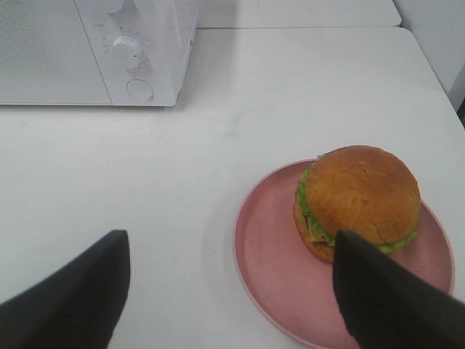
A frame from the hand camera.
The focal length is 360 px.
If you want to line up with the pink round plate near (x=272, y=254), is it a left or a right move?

right

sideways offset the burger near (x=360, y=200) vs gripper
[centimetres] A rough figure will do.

right: 11

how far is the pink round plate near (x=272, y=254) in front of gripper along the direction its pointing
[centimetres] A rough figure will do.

21

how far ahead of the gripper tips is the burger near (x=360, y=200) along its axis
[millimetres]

169

